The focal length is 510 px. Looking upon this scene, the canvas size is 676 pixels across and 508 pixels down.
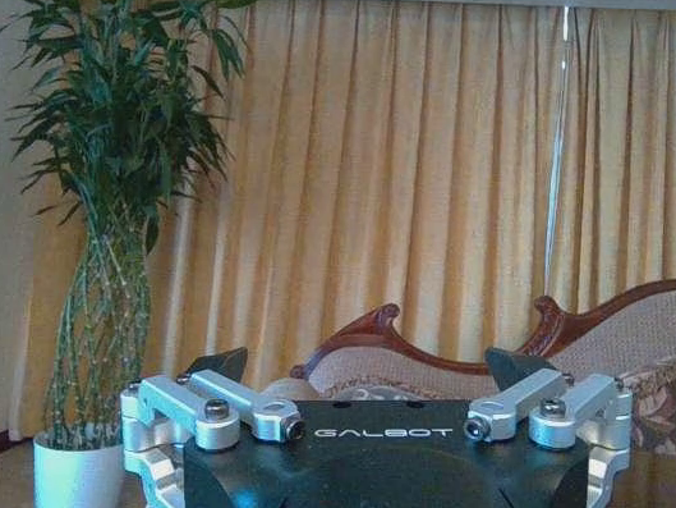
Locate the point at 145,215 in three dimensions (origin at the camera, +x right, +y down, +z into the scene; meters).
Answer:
(-0.711, -0.142, 1.854)

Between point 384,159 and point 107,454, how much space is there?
5.395ft

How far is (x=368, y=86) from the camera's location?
2.40 m

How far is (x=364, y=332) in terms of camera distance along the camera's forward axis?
1.84m

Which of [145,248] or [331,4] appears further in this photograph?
[331,4]

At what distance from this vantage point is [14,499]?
197.4 centimetres

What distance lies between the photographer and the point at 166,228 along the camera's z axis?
8.050 feet

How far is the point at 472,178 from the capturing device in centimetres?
233.5

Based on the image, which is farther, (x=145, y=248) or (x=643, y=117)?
(x=643, y=117)

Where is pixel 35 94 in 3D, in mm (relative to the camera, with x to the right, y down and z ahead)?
(-1413, -746, 2323)

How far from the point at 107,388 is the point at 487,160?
1880mm

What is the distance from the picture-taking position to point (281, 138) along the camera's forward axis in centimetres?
243.3

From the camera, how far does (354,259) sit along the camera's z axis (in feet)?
7.75

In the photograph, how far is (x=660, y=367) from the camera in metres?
1.52

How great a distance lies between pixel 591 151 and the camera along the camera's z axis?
2.30 m

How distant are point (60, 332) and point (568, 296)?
2063 mm

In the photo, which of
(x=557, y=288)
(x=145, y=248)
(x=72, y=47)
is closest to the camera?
(x=72, y=47)

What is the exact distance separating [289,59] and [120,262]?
1295 mm

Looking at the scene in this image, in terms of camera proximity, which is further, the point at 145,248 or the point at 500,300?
the point at 500,300

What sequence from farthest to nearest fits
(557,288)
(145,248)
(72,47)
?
(557,288), (145,248), (72,47)

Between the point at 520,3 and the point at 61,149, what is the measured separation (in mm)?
2109

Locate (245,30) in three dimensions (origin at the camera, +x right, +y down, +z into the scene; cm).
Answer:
(-45.8, -111.5, 247.2)

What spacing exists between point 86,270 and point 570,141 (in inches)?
82.91
